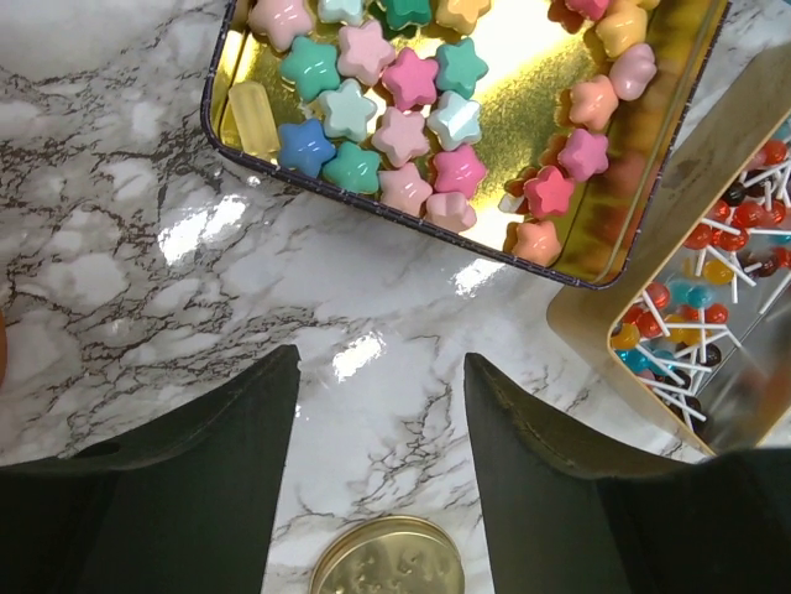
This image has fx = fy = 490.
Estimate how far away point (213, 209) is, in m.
0.207
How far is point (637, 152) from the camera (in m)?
0.211
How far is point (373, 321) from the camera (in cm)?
23.3
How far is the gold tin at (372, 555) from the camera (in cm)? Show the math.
True span: about 7.3 cm
Edge pixels: (324, 555), (459, 555)
Apparent span = 459 - 324 = 135 px
Depth = focal length * true span / apparent span = 490 * 7.3 / 135 = 26.5 cm
